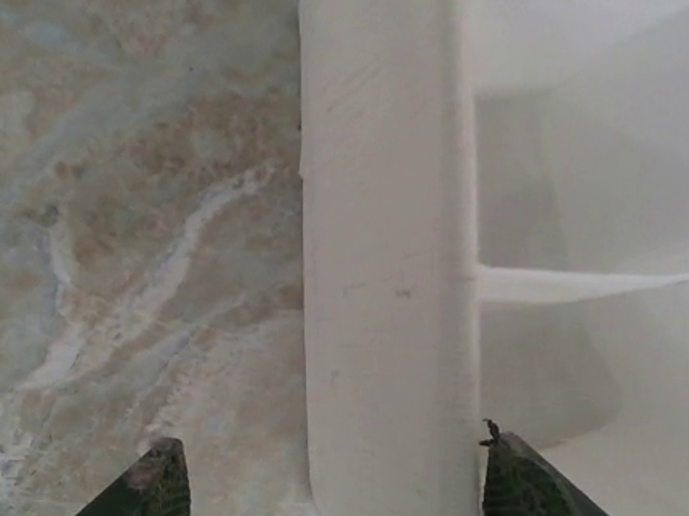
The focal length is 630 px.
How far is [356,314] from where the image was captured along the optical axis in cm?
13.6

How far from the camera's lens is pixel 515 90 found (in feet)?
0.66

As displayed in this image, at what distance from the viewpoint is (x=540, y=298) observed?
0.20m

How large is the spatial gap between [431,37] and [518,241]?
4.59 inches

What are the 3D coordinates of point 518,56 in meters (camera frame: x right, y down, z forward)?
(0.049, -0.056, 0.176)

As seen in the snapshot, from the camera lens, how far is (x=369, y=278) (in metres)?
0.13

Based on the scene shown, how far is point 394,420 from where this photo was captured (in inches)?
4.52

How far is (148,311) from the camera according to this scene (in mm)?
179

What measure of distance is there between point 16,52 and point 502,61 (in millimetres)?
139

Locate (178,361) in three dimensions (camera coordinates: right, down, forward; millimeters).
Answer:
(-48, 30, 180)

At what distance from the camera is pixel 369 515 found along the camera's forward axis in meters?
0.13

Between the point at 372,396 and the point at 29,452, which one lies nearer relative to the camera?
the point at 372,396

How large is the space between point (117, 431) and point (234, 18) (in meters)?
0.13

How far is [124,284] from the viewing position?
0.584ft

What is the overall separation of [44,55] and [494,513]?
0.555ft

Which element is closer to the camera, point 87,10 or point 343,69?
point 343,69

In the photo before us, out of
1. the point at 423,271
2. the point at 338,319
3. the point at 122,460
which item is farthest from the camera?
the point at 122,460

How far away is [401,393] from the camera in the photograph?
112 mm

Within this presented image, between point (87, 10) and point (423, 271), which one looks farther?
point (87, 10)

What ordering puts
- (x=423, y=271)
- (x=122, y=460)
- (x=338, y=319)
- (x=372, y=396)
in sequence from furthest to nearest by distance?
(x=122, y=460) → (x=338, y=319) → (x=372, y=396) → (x=423, y=271)

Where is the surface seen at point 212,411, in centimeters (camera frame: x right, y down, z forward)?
(-3.8, 4.4, 18.1)

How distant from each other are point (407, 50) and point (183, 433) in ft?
0.41
